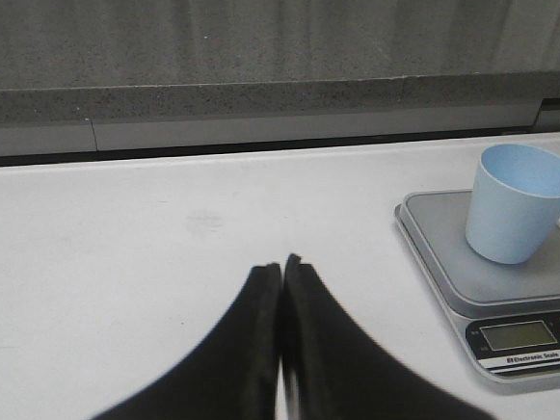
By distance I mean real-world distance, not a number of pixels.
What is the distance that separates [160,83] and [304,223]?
227 millimetres

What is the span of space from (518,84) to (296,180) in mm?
318

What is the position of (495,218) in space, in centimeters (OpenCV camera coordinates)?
(17.2, 0.6, 38.0)

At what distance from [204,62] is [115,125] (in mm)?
133

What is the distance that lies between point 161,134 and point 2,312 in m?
0.27

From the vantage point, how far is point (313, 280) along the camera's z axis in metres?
0.11

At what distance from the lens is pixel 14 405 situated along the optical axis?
1.101 feet

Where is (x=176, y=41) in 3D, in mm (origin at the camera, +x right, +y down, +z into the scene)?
(-138, -226, 627)

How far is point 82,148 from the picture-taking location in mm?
570

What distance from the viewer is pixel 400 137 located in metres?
0.65

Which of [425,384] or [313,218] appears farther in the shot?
[313,218]

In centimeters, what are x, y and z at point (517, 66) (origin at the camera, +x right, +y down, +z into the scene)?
(29.8, -18.0, 59.1)

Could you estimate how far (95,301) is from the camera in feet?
1.34

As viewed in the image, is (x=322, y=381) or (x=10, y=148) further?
(x=10, y=148)

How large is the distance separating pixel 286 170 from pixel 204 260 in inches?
6.83

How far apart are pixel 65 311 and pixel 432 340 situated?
11.83 inches

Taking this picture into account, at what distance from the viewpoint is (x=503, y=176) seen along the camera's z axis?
1.356 feet

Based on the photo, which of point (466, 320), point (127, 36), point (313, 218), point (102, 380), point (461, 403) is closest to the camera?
point (461, 403)

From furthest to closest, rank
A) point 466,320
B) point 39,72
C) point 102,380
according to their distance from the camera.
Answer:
1. point 39,72
2. point 466,320
3. point 102,380

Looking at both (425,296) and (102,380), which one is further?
(425,296)

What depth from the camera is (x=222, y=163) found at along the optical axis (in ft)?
1.90

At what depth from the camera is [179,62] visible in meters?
0.58

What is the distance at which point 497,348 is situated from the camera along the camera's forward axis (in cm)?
36.2
